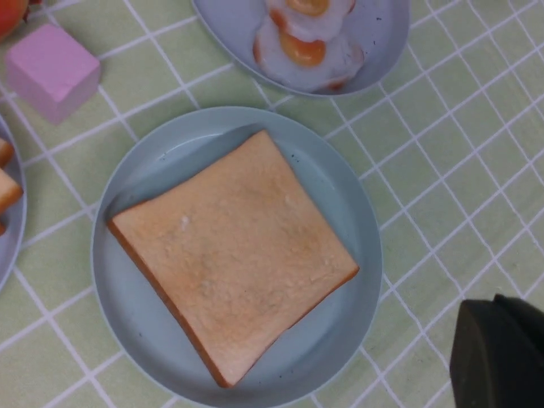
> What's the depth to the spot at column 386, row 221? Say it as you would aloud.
Thirty-eight centimetres.
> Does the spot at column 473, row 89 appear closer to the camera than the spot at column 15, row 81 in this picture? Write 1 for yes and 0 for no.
0
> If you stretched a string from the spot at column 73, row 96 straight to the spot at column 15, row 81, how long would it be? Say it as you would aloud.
Three centimetres.
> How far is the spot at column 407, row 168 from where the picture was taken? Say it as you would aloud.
Forty centimetres.
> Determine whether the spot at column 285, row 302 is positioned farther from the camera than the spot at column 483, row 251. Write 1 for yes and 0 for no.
0
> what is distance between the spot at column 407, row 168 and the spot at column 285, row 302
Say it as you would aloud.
Sixteen centimetres.
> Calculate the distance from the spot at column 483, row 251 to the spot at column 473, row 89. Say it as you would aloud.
Fourteen centimetres.
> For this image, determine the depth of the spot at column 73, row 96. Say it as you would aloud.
Twenty-nine centimetres.
